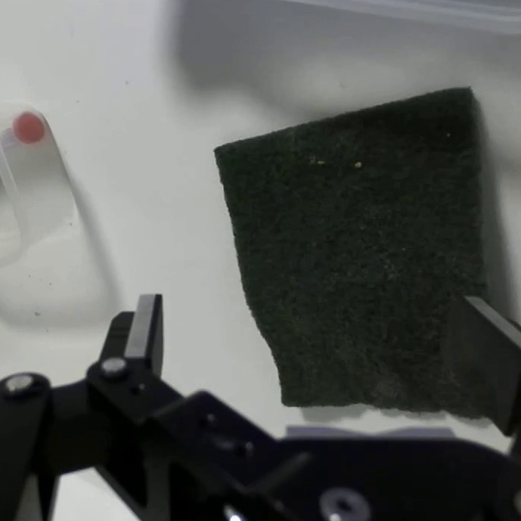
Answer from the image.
Going straight from the bench seen at (118, 85) to the black fabric seen at (359, 237) covers 16.4 centimetres.
To fit around the black fabric seen at (359, 237), the fingers should spread 12.5 centimetres.
Depth comparison of the black fabric seen at (359, 237) and the bench seen at (118, 85): the farther is the bench.
